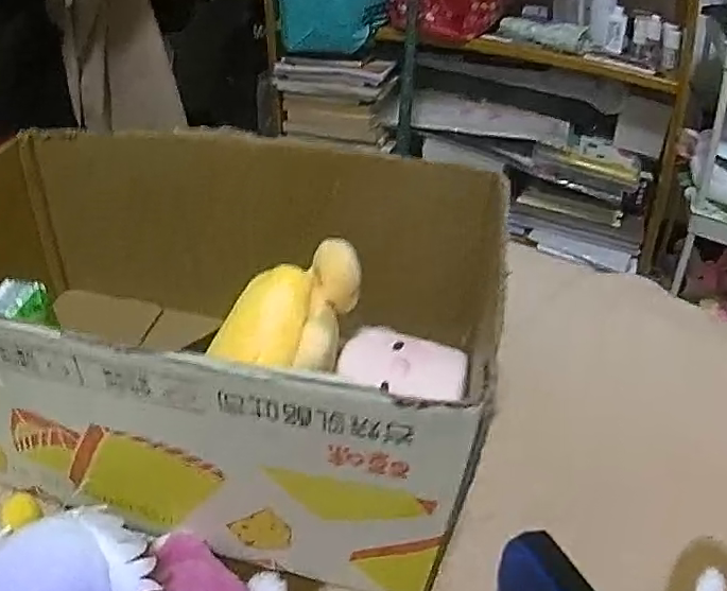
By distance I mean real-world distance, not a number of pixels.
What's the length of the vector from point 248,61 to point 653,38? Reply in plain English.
My estimate is 706 mm.
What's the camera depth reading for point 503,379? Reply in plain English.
Roughly 338 mm from the viewpoint.
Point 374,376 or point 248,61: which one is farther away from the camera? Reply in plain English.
Point 248,61 is further away.
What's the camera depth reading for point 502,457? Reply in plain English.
It's about 295 mm away.
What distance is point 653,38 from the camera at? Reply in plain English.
Somewhere near 905 mm.
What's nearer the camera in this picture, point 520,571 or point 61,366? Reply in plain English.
Should be point 520,571.
